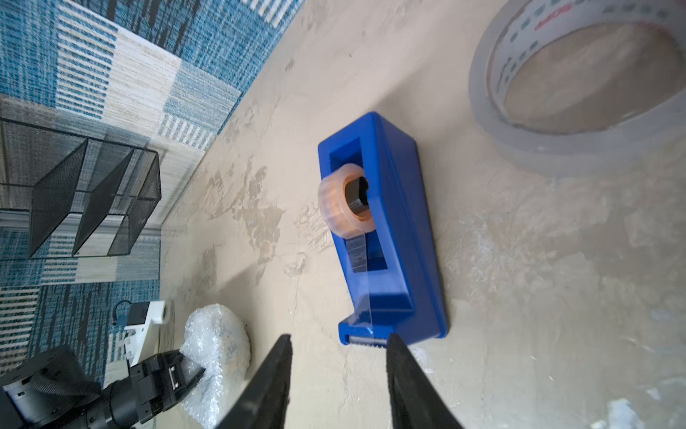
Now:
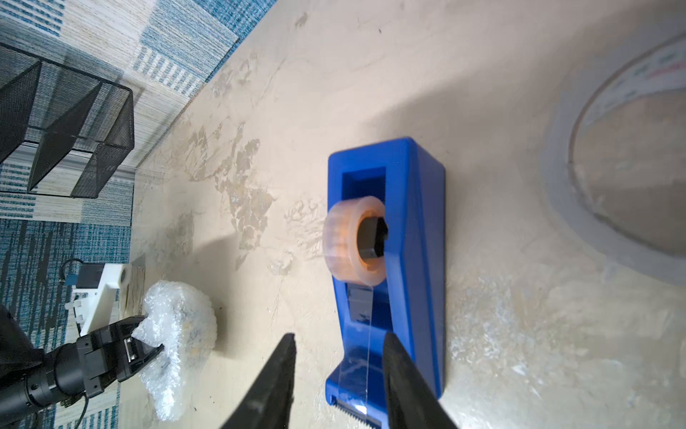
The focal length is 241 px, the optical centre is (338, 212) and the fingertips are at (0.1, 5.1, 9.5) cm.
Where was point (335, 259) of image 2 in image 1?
[332, 219]
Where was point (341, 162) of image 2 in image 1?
[326, 146]
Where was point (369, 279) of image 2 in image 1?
[361, 226]
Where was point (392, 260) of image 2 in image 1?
[374, 202]
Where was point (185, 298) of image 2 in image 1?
[222, 313]
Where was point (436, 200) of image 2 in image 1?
[408, 162]
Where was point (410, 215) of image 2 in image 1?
[382, 165]
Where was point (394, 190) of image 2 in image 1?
[367, 151]
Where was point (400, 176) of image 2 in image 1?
[370, 139]
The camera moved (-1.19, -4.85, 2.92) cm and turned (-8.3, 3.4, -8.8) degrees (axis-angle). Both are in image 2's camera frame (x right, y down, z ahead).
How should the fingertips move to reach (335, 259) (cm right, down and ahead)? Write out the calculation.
Match in image 1: (332, 219)
Lens distortion: small
Corrected for the turn = (332, 219) rotated by (8.3, -3.4, 8.8) degrees = (319, 182)
Shift in y = 182 - 259 = -77 px
Pixels from centre = 182 - 212 = -30 px
Depth = (focal length × move down - pixels from centre × move ahead) / shift = (241 × (-4.85) - (-30) × 2.92) / (-77) = (-1168.85 - (-87.6)) / (-77) = -1081.25 / (-77) = 14.0 cm
Right of the camera ≈ -0.2 cm
Down from the camera ≈ 2.5 cm
From the fingertips = (right, down, depth) - fingertips = (-0.2, 2.5, 14.0) - (0.1, 5.1, 9.5) = (-0.3, -2.6, 4.5) cm
Between the fingers? no
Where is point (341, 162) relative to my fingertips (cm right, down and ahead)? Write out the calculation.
Match in image 1: (326, 146)
Lens distortion: small
Corrected for the turn = (326, 146) rotated by (8.3, -3.4, 8.8) degrees = (324, 104)
Shift in y = 104 - 162 = -58 px
Pixels from centre = 104 - 212 = -108 px
Depth = (focal length × move down - pixels from centre × move ahead) / shift = (241 × (-4.85) - (-108) × 2.92) / (-58) = (-1168.85 - (-315.36)) / (-58) = -853.49 / (-58) = 14.7 cm
Right of the camera ≈ 0.2 cm
Down from the camera ≈ -2.9 cm
From the fingertips = (right, down, depth) - fingertips = (0.2, -2.9, 14.7) - (0.1, 5.1, 9.5) = (0.1, -8.0, 5.2) cm
Between the fingers? no
